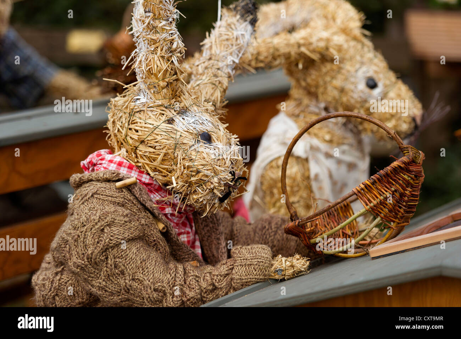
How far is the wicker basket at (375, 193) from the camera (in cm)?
269.5
